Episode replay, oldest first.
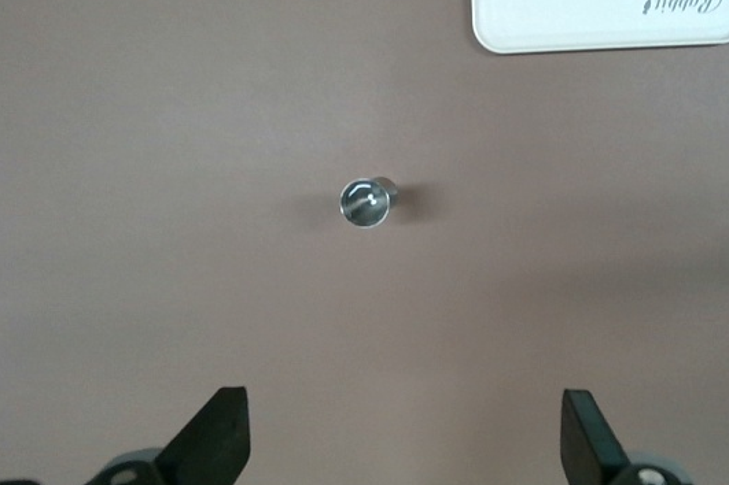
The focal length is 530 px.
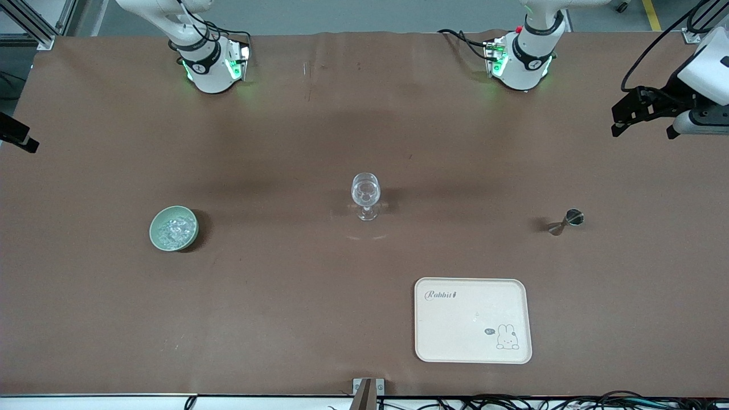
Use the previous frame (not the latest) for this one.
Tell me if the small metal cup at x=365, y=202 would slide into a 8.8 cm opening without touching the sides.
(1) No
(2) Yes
2
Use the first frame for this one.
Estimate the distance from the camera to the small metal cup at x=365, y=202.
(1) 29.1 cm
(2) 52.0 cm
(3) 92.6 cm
2
